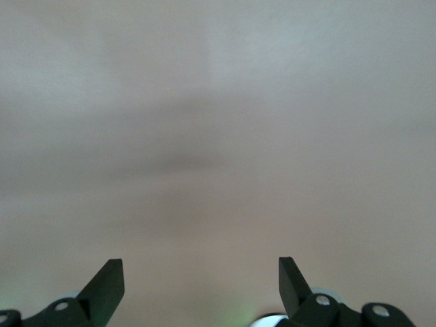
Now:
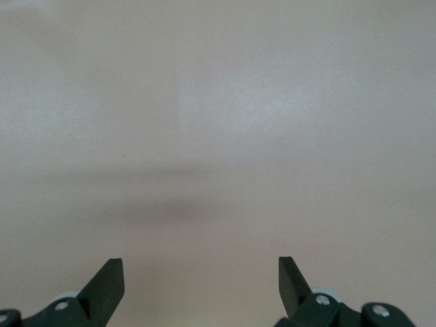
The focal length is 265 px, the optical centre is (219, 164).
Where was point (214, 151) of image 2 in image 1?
[255, 125]
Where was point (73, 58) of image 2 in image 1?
[88, 38]
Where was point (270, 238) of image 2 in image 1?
[318, 208]
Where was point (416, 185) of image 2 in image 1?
out of view
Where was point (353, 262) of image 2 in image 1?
[408, 225]
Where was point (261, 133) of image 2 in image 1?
[307, 99]
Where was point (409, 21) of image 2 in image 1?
out of view
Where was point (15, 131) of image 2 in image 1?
[45, 126]
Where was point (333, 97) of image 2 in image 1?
[393, 46]
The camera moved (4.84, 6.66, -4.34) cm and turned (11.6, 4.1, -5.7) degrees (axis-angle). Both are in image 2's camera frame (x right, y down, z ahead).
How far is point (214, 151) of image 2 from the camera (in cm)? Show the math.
Match in image 1: (255, 125)
Lens distortion: small
Corrected for the turn = (255, 125) rotated by (-11.6, -4.1, 5.7) degrees = (237, 182)
Parallax in y = 182 - 151 = 31 px
Pixels from centre = 182 - 164 = 18 px
Depth = (focal length * move down - pixels from centre * move ahead) / parallax = (265 * 6.66 - 18 * (-4.34)) / 31 = (1764.9 - (-78.12)) / 31 = 1843.02 / 31 = 59.5 cm
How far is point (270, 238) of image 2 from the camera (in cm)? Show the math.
Match in image 1: (318, 208)
Lens distortion: small
Corrected for the turn = (318, 208) rotated by (-11.6, -4.1, 5.7) degrees = (294, 273)
Parallax in y = 273 - 238 = 35 px
Pixels from centre = 273 - 164 = 109 px
Depth = (focal length * move down - pixels from centre * move ahead) / parallax = (265 * 6.66 - 109 * (-4.34)) / 35 = (1764.9 - (-473.06)) / 35 = 2237.96 / 35 = 63.9 cm
